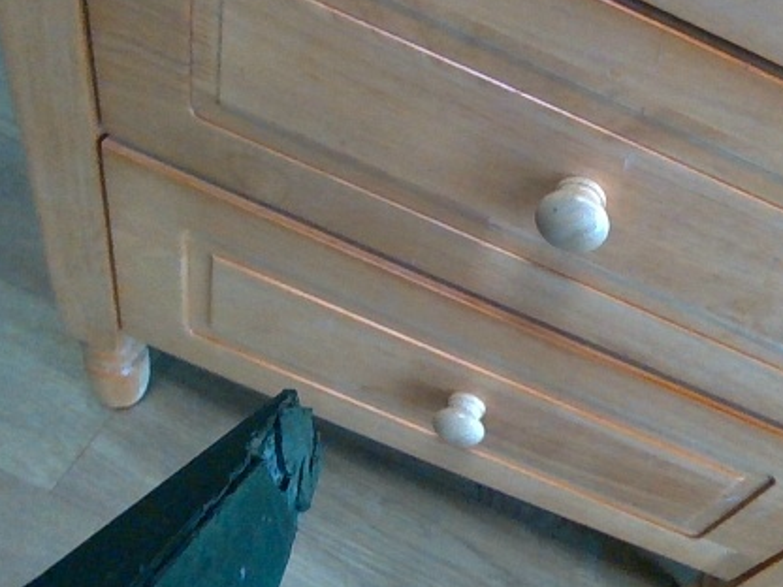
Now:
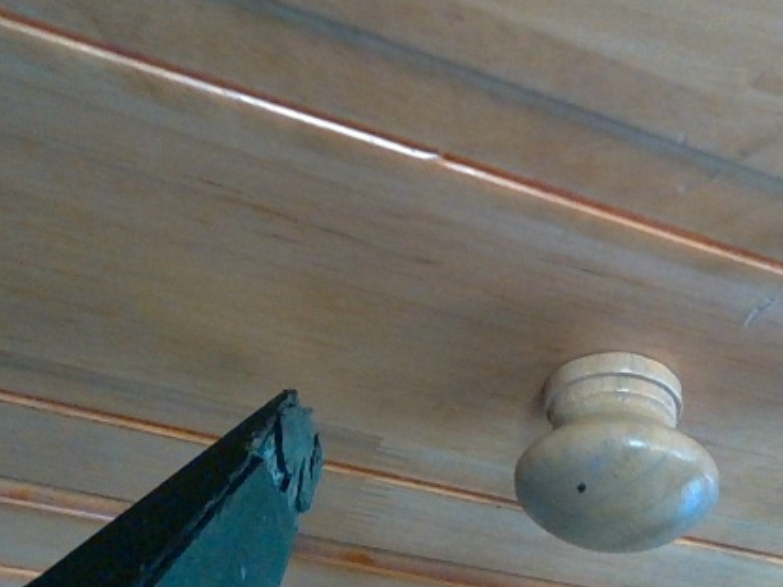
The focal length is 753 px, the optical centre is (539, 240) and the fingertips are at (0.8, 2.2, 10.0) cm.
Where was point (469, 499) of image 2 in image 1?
[522, 261]
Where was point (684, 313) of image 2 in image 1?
[602, 160]
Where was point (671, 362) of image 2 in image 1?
[600, 183]
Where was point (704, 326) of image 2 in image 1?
[610, 166]
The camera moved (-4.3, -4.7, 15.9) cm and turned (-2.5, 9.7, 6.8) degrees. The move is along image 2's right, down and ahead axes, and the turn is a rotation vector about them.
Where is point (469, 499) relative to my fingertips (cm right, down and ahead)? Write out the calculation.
Same point in image 1: (522, 261)
Lens distortion: small
With the camera's turn undone = (522, 261) rotated by (2.5, -9.7, -6.8) degrees = (394, 238)
Shift in y = 238 − 499 = -261 px
Pixels from centre = 238 − 240 = -2 px
Depth = (focal length × move down − pixels from centre × move ahead) / shift = (753 × (-4.7) − (-2) × 15.9) / (-261) = (-3539.1 − (-31.8)) / (-261) = -3507.3 / (-261) = 13.4 cm
Right of the camera = (x − centre x) × depth / focal length = (469 − 539) × 13.4 / 753 = -1.2 cm
Down from the camera = (y − centre y) × depth / focal length = (499 − 240) × 13.4 / 753 = 4.6 cm
Offset = (right, down, depth) − fingertips = (-1.2, 4.6, 13.4) − (0.8, 2.2, 10.0) = (-2.0, 2.4, 3.4) cm
Between the fingers? no
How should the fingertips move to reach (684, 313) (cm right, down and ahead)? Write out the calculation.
Same point in image 1: (602, 160)
Lens distortion: small
With the camera's turn undone = (602, 160) rotated by (2.5, -9.7, -6.8) degrees = (463, 127)
Shift in x = 463 − 684 = -221 px
Pixels from centre = 463 − 539 = -76 px
Depth = (focal length × move right − pixels from centre × move ahead) / shift = (753 × (-4.3) − (-76) × 15.9) / (-221) = (-3237.9 − (-1208.4)) / (-221) = -2029.5 / (-221) = 9.2 cm
Right of the camera = (x − centre x) × depth / focal length = (684 − 539) × 9.2 / 753 = 1.8 cm
Down from the camera = (y − centre y) × depth / focal length = (313 − 240) × 9.2 / 753 = 0.9 cm
Offset = (right, down, depth) − fingertips = (1.8, 0.9, 9.2) − (0.8, 2.2, 10.0) = (1.0, -1.3, -0.8) cm
Between the fingers? maybe
